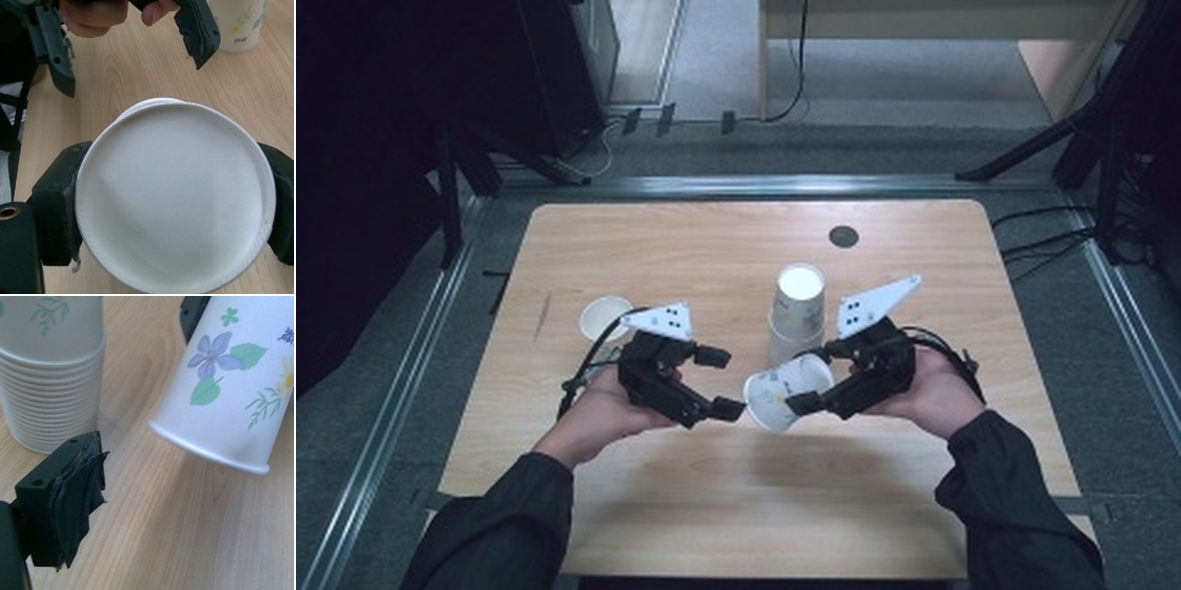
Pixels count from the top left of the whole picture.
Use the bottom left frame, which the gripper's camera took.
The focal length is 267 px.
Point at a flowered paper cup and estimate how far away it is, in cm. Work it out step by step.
Location: (237, 388)
Opposite edges: (185, 353), (292, 388)
Size in the image = √((292 − 185)² + (388 − 353)²) = 113 px
Actual size ≈ 5.2 cm
Depth = focal length × actual size ÷ size in the image = 267 × 5.2 ÷ 113 = 12.3 cm
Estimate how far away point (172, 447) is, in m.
0.263
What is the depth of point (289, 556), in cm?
23.3
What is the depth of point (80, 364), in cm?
16.0
